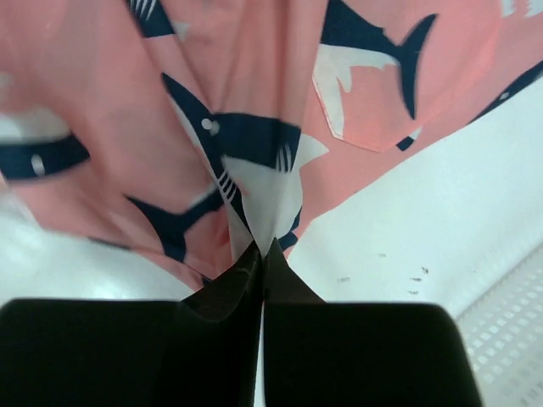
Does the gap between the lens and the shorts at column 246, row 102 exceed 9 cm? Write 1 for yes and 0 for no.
1
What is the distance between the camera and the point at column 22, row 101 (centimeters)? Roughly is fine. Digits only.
13
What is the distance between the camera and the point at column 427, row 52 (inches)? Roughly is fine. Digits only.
8
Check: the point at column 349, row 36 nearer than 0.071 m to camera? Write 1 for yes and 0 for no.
0
